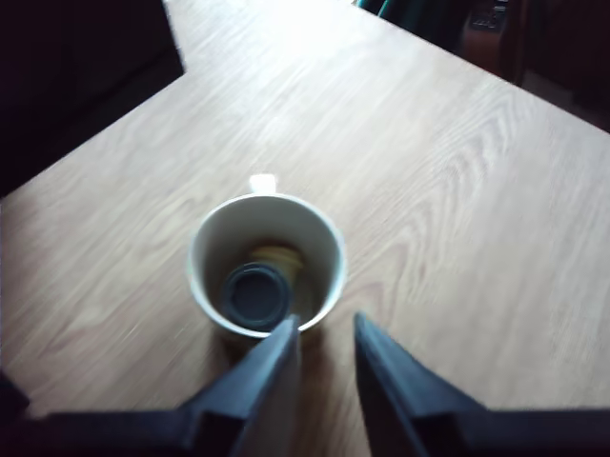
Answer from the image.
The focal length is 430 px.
Operator: Tell me the distance from the viewpoint to point x=14, y=22. [cm]
Robot: 16.1 cm
Operator: Tell me the distance from the viewpoint to the coffee cup near x=265, y=266. [cm]
Robot: 28.5 cm
Operator: Tell me the distance from the viewpoint to point x=81, y=246. [cm]
Robot: 30.2 cm
Operator: Tell me the distance from the viewpoint to point x=155, y=367. [cm]
Robot: 27.0 cm
Operator: Tell me the distance from the viewpoint to point x=554, y=277. [cm]
Robot: 32.5 cm
Operator: Tell me the distance from the viewpoint to point x=360, y=226. [cm]
Robot: 33.1 cm
Operator: How far away does point x=550, y=168 sit from the point where this was shot (cm)?
Robot: 37.5 cm
Operator: From where this photo was taken, how far away is point x=186, y=366 (cm)?
Robot: 27.2 cm
